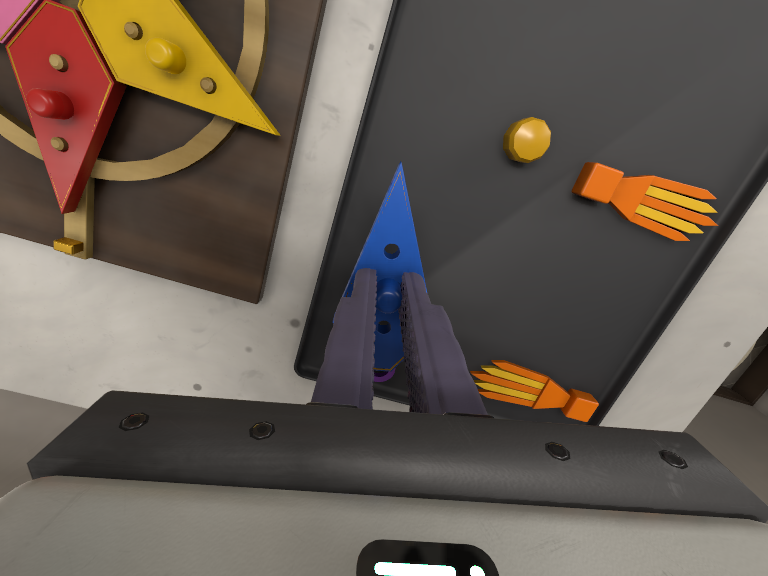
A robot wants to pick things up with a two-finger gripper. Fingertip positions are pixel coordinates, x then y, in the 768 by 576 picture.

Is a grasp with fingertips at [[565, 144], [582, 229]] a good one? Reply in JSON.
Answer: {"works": false, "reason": "slips"}

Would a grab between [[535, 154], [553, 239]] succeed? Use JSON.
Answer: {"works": false, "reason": "misses"}

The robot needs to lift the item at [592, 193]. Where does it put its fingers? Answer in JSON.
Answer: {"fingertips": [[565, 172], [619, 191]]}

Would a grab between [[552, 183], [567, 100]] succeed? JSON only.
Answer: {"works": false, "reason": "misses"}

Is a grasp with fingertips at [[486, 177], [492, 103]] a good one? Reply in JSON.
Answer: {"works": false, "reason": "misses"}

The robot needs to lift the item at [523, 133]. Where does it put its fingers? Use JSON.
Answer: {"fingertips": [[519, 176], [527, 102]]}

